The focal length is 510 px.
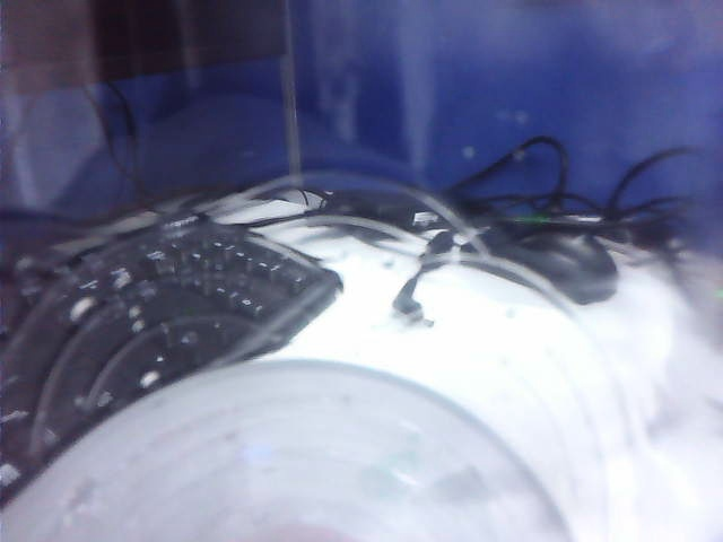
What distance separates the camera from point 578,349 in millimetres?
285

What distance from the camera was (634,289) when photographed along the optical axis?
13.27 inches

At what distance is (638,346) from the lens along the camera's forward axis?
28.8 centimetres
